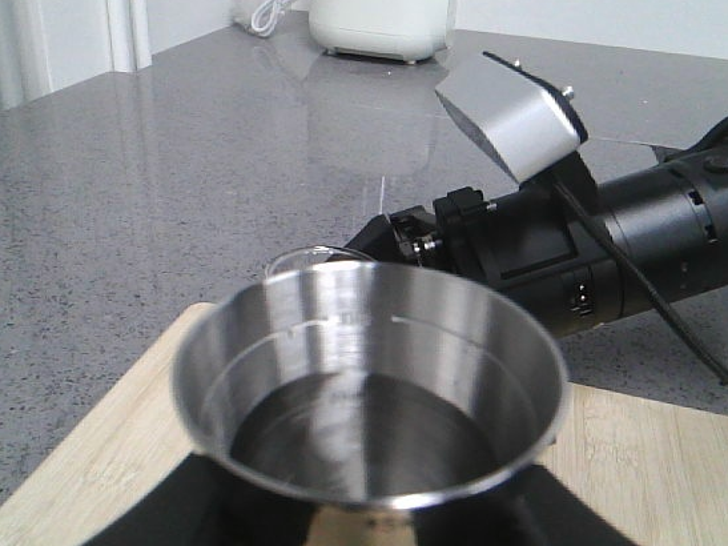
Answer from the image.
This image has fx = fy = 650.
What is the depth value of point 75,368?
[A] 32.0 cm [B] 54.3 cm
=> A
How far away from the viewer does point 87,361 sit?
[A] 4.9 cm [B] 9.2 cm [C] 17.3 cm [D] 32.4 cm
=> D
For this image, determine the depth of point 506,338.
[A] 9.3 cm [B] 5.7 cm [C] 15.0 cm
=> A
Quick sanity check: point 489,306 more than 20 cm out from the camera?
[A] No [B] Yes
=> A
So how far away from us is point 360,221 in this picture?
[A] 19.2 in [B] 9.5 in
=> A
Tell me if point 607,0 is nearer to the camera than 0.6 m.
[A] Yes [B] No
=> B
